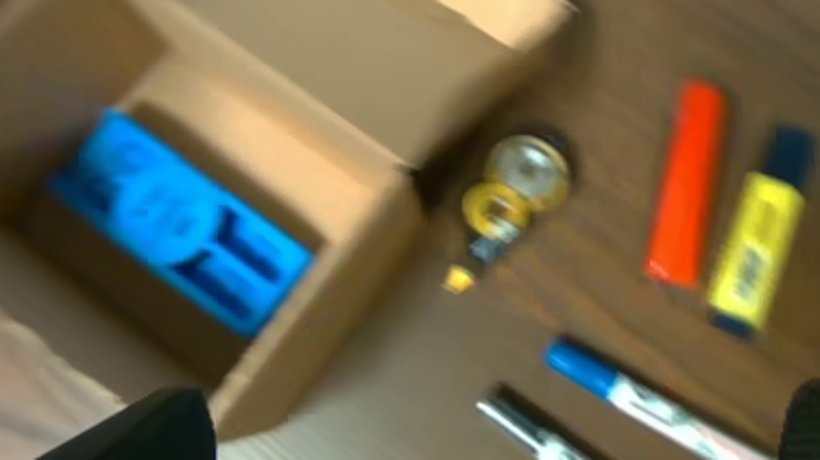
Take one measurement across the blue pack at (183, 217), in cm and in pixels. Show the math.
Physical size ≈ 5.2 cm
Opposite edges: (148, 265), (210, 181)
Size in the image = sqrt((210 - 148)^2 + (265 - 181)^2) = 104 px
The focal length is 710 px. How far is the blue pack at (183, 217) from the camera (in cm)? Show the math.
Depth = focal length * physical size / size in the image = 710 * 5.2 / 104 = 35.5 cm
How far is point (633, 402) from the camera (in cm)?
34.8
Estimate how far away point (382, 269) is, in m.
0.358
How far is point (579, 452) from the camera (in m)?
0.346
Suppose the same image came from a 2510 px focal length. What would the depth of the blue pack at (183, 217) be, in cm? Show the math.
Depth = focal length * physical size / size in the image = 2510 * 5.2 / 104 = 125.5 cm
